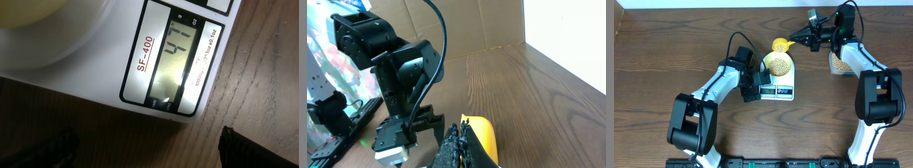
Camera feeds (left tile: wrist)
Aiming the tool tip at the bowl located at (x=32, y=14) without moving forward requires 0.060m left and 0.070m up.
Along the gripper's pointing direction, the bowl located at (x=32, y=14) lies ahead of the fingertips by 0.014m.
